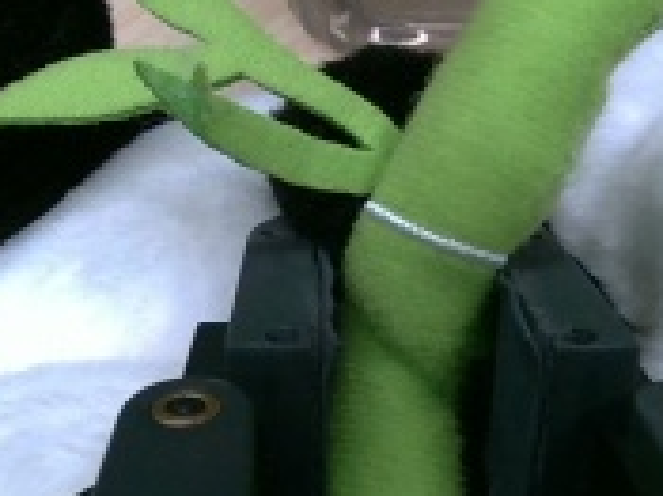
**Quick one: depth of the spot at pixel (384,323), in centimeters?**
approx. 8.9 centimeters

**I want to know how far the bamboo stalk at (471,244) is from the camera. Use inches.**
approx. 3.4 inches

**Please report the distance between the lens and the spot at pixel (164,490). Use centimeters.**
approx. 6.0 centimeters

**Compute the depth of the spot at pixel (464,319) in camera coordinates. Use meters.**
approx. 0.089 meters

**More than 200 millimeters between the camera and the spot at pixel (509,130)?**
no

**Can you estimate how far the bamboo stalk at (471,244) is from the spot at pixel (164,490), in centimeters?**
approx. 4.1 centimeters

